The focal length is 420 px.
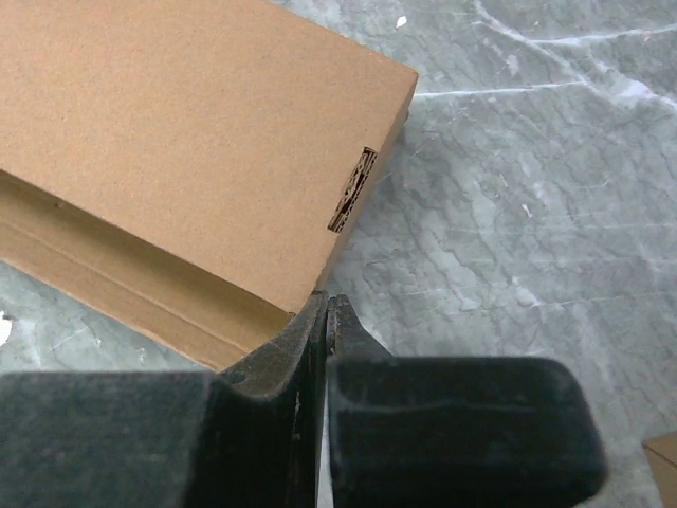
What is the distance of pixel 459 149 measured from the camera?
0.620 feet

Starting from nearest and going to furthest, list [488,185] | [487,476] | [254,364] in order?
[487,476] → [254,364] → [488,185]

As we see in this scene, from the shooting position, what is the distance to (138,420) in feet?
0.10

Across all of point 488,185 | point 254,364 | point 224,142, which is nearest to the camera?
point 254,364

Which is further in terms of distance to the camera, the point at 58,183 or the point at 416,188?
the point at 416,188

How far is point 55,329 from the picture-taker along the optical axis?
19.5 cm

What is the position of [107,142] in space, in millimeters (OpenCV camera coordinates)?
(-79, -36, 136)

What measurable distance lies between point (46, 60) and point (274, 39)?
0.254 ft

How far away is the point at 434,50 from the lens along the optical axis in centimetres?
18.9

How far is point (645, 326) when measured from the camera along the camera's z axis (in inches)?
7.35

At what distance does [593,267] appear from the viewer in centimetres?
18.7

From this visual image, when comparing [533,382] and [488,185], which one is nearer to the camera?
[533,382]

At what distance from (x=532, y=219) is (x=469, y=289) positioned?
4.3 cm

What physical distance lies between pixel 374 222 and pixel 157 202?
9.3 cm

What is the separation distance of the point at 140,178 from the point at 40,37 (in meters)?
0.06

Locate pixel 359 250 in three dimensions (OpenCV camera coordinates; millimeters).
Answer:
(6, 0, 190)

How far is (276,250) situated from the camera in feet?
0.44

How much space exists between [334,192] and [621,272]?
0.465 ft

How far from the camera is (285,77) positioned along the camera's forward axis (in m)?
0.14

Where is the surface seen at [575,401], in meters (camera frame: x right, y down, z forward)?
(0.018, 0.012, 0.033)

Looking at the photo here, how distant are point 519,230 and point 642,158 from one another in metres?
0.06

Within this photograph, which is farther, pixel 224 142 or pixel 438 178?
pixel 438 178

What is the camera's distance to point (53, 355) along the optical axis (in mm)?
195
